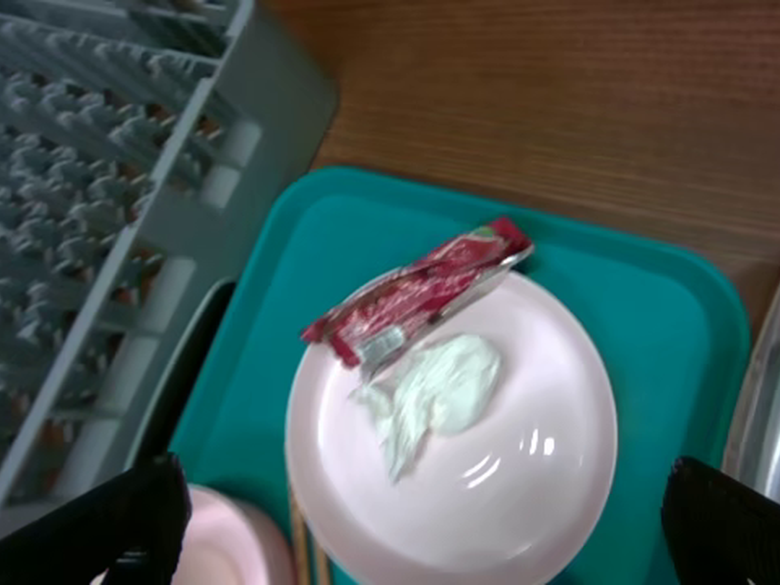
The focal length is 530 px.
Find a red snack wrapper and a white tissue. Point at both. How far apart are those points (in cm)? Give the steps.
Red snack wrapper: pixel (392, 307), depth ≈ 31.2 cm
White tissue: pixel (433, 397), depth ≈ 27.8 cm
Difference in the image plane ≈ 5.1 cm
Depth difference = 31.2 − 27.8 = 3.4 cm
Straight-line distance = √(difference in the image plane² + depth difference²) = √(5.1² + 3.4²) = 6.1 cm
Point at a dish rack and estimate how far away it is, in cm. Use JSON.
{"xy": [43, 335], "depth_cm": 40.1}
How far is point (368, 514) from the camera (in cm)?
30.2
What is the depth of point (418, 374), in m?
0.276
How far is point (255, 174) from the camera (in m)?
0.346
